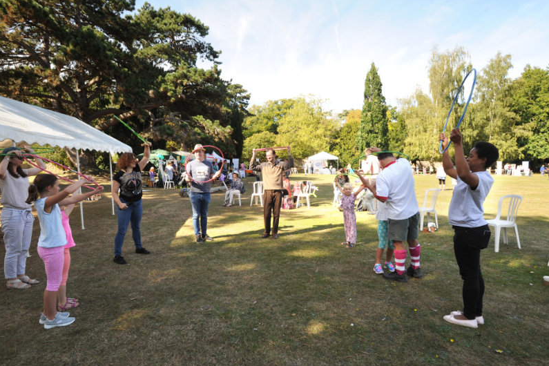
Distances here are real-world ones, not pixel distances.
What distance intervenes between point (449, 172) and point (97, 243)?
6.82 meters

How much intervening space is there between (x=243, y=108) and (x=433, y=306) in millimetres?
49842

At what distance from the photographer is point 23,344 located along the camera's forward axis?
272 cm

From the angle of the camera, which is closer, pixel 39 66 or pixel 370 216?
pixel 370 216

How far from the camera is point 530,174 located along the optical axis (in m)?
33.8

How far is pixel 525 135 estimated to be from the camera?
36.9 meters

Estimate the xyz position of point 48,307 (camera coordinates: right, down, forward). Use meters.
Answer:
(-2.41, 1.33, 2.95)

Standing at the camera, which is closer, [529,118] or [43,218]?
[43,218]

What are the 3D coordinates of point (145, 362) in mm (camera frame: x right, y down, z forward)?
(-1159, 1602, 2496)

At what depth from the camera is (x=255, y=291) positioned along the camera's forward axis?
3941 millimetres

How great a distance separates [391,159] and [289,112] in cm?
4386

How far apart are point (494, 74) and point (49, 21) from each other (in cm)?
4540

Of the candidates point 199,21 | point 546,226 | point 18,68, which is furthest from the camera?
point 199,21

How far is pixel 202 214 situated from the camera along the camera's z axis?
6183 millimetres

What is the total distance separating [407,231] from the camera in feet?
13.5

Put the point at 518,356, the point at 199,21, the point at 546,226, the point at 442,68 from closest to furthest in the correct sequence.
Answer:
1. the point at 518,356
2. the point at 546,226
3. the point at 199,21
4. the point at 442,68

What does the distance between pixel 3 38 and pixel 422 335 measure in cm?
2390

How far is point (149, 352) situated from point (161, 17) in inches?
1101

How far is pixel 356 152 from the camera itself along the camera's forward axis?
46767 millimetres

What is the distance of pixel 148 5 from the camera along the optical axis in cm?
2403

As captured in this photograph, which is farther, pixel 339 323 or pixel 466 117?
pixel 466 117

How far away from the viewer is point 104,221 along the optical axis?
857cm

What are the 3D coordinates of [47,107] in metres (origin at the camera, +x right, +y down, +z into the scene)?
(-17.95, -5.98, 21.88)
